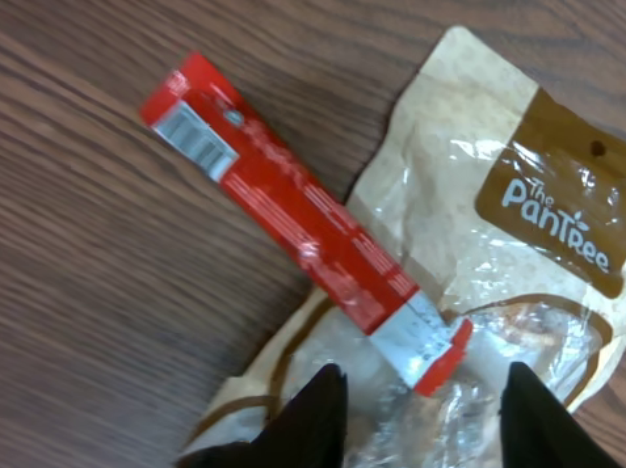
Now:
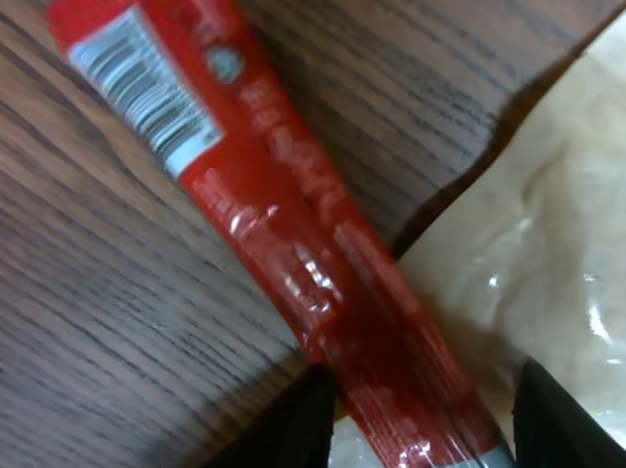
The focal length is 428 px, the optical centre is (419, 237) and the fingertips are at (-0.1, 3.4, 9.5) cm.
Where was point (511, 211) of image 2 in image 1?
[398, 166]
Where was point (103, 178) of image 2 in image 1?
[176, 191]
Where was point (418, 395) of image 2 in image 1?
[367, 274]
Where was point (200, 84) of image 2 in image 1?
[221, 131]
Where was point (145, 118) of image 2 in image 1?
[195, 152]
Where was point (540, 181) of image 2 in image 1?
[408, 145]
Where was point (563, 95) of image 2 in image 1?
[410, 96]
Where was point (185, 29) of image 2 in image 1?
[212, 103]
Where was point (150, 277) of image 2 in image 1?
[208, 245]
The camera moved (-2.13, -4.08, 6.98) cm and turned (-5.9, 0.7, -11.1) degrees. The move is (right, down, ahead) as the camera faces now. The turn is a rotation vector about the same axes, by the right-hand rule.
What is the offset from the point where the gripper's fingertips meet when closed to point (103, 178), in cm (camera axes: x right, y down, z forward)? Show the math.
Same point in image 1: (176, 191)
Lens distortion: small
With the camera's turn undone = (176, 191) rotated by (5.9, -0.7, 11.1) degrees = (182, 97)
Disparity in y = 97 - 178 = -81 px
Pixels from centre = 97 - 237 = -140 px
Depth = (focal length * move down - pixels from centre * move ahead) / disparity = (428 * (-4.08) - (-140) * 6.98) / (-81) = (-1746.24 - (-977.2)) / (-81) = -769.04 / (-81) = 9.5 cm
Right of the camera = (x - centre x) * depth / focal length = (103 - 419) * 9.5 / 428 = -7.0 cm
Down from the camera = (y - centre y) * depth / focal length = (178 - 237) * 9.5 / 428 = -1.3 cm
Offset = (right, down, depth) - fingertips = (-7.0, -1.3, 9.5) - (-0.1, 3.4, 9.5) = (-6.9, -4.7, 0.0) cm
Between the fingers? no
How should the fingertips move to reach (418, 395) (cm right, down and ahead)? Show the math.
Same point in image 1: (367, 274)
Lens distortion: small
With the camera's turn undone = (367, 274) rotated by (5.9, -0.7, 11.1) degrees = (360, 219)
Disparity in y = 219 - 395 = -176 px
Pixels from centre = 219 - 237 = -18 px
Depth = (focal length * move down - pixels from centre * move ahead) / disparity = (428 * (-4.08) - (-18) * 6.98) / (-176) = (-1746.24 - (-125.64)) / (-176) = -1620.6 / (-176) = 9.2 cm
Right of the camera = (x - centre x) * depth / focal length = (418 - 419) * 9.2 / 428 = 0.0 cm
Down from the camera = (y - centre y) * depth / focal length = (395 - 237) * 9.2 / 428 = 3.4 cm
Offset = (right, down, depth) - fingertips = (0.0, 3.4, 9.2) - (-0.1, 3.4, 9.5) = (0.1, 0.0, -0.3) cm
Between the fingers? yes
